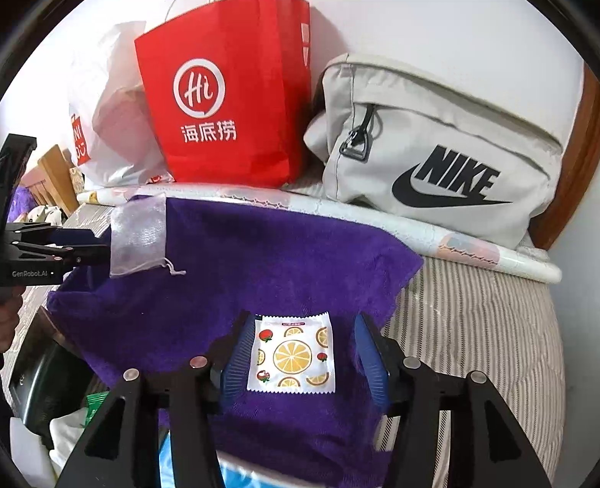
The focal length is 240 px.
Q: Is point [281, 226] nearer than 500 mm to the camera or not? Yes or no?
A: Yes.
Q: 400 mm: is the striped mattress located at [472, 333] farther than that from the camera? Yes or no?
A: No.
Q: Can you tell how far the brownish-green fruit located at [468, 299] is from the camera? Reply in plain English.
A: This image doesn't seem to have a brownish-green fruit in it.
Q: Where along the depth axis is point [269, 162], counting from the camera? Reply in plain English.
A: Its depth is about 295 mm.
